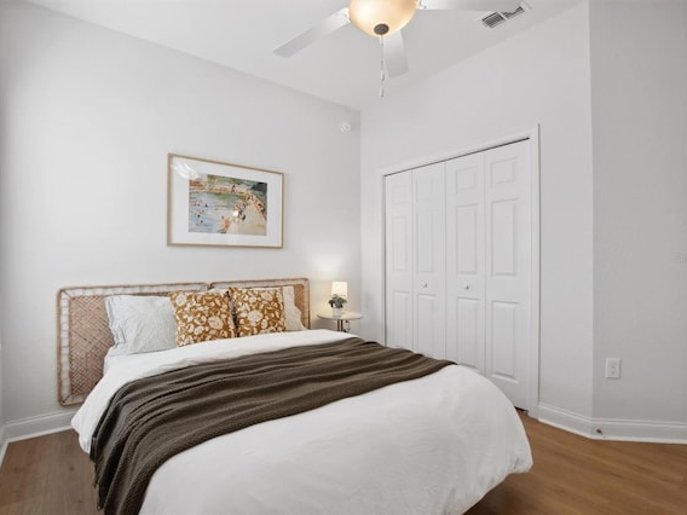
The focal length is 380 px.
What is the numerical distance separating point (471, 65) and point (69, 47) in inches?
120

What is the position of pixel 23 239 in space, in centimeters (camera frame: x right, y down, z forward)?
(-207, -11, 240)

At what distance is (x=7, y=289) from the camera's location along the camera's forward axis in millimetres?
2361

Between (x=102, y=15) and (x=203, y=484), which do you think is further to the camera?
(x=102, y=15)

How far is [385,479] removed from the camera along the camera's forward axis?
128cm

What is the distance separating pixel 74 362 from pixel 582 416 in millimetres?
3450

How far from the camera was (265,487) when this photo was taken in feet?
3.59

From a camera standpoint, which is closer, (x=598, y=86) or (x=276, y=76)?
(x=598, y=86)

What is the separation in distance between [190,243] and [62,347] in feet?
3.68

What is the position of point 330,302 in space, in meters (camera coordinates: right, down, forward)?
(-0.13, 0.44, 3.76)

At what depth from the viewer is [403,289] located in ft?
12.8

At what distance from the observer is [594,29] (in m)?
2.59

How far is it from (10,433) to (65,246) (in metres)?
1.23

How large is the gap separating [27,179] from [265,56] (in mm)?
1968

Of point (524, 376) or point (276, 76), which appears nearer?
point (524, 376)

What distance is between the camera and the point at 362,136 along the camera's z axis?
4305mm

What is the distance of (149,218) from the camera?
2896mm

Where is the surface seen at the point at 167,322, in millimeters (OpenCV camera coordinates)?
(-1201, 440, 2566)

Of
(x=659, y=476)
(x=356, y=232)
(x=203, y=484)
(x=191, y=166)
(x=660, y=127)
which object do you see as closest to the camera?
(x=203, y=484)

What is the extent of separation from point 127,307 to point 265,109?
2.14m

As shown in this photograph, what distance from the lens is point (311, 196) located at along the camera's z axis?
391 cm

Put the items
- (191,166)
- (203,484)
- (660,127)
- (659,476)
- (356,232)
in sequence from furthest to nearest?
(356,232) → (191,166) → (660,127) → (659,476) → (203,484)

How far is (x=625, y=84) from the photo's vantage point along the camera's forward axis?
8.44 ft
